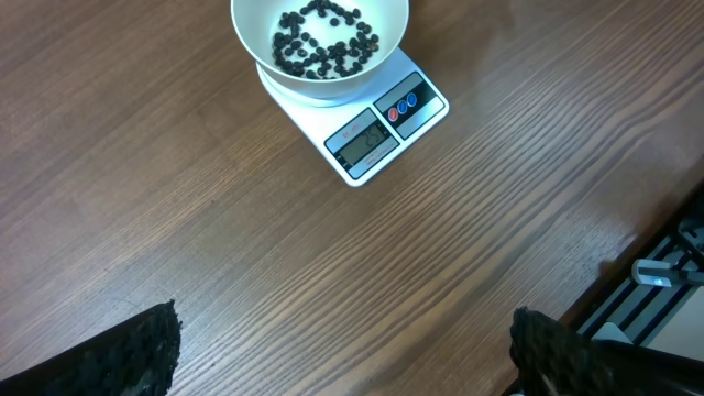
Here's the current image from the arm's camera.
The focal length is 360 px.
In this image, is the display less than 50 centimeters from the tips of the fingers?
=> Yes.
